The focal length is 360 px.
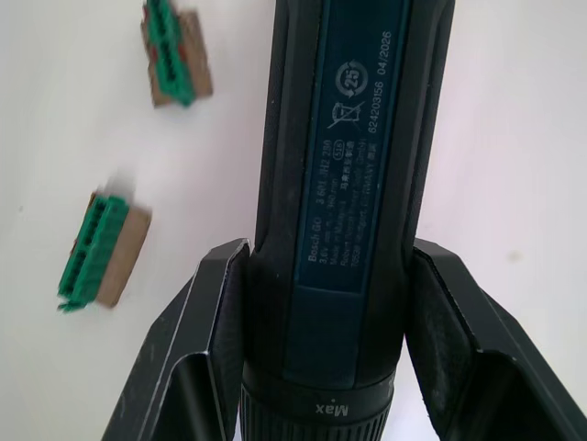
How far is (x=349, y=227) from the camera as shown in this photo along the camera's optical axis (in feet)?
0.232

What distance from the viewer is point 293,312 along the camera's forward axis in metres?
0.075

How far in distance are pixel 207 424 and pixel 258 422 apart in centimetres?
2.8

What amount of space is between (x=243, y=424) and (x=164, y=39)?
0.141 meters

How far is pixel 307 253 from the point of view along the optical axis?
72 mm

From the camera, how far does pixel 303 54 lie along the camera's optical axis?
0.224ft

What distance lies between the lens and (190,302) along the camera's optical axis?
66 mm

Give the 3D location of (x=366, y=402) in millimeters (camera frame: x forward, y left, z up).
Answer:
(80, -17, -41)

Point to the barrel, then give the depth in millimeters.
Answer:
(348, 138), 68 millimeters

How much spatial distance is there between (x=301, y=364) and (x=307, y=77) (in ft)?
0.192

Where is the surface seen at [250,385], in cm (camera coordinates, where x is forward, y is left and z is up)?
(8.5, 1.0, -3.9)

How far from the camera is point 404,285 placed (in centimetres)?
7.7

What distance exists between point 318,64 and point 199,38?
0.105m

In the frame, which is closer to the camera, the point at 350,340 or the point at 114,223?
the point at 350,340

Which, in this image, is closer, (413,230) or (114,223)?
(413,230)

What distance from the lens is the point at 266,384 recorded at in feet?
0.268

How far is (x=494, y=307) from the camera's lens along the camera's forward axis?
0.063 meters
